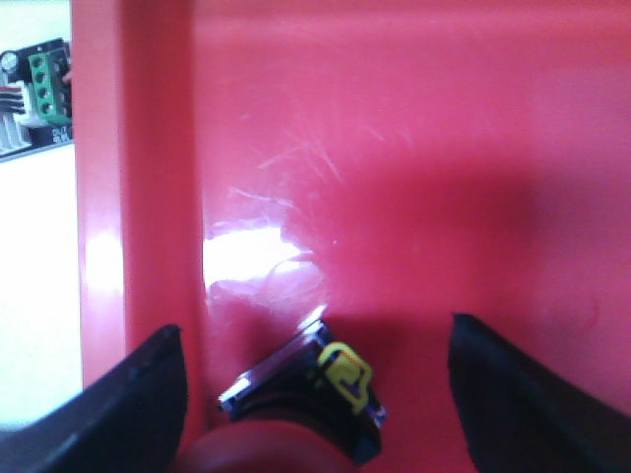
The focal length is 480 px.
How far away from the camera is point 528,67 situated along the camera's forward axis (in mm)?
152

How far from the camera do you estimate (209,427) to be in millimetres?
153

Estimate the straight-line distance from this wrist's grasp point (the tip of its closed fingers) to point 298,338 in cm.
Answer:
1.4

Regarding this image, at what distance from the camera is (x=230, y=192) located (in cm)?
15.5

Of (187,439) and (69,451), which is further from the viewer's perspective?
(187,439)

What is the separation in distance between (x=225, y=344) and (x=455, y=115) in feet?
0.335

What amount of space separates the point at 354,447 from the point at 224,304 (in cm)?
6.1

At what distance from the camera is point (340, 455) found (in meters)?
0.079

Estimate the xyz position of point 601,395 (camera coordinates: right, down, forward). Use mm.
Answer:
(87, 51, 147)

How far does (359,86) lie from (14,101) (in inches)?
4.35

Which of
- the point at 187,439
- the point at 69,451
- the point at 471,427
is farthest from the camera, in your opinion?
the point at 187,439

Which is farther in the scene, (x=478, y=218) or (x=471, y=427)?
(x=478, y=218)

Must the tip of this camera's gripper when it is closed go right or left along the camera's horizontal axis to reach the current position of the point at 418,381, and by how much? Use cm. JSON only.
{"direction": "right", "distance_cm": 3.0}

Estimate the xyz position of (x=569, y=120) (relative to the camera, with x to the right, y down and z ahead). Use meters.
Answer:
(0.079, -0.032, 0.151)

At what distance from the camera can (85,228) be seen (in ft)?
0.418

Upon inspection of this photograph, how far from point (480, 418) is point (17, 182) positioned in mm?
159

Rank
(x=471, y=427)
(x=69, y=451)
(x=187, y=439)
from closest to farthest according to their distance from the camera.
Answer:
(x=69, y=451), (x=471, y=427), (x=187, y=439)

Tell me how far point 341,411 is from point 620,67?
5.23 inches

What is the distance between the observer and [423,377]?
150 mm

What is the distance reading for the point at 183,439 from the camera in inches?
5.74

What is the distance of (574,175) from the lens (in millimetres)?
151

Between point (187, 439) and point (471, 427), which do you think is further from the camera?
point (187, 439)

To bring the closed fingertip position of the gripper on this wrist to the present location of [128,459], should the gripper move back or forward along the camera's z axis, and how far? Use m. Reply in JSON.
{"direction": "back", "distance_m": 0.033}

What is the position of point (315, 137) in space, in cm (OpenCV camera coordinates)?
(0.1, -2.8, 15.5)

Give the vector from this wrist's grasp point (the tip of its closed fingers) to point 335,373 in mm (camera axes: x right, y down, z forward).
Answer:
(3, 3, -1)

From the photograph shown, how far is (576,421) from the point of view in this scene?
0.071m

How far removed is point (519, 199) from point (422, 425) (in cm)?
7.5
